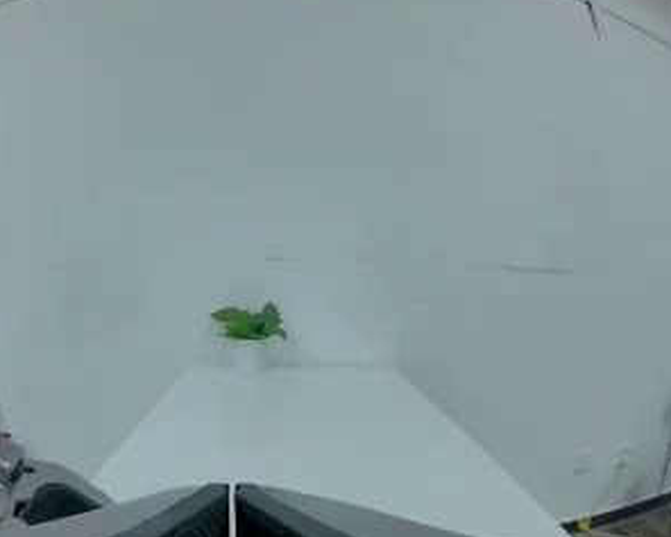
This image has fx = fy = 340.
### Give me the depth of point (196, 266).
0.908 meters.

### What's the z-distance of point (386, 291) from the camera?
0.989 meters.

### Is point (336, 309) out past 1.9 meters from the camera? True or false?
False.

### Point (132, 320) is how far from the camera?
0.882 meters.

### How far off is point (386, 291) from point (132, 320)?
0.752 meters.

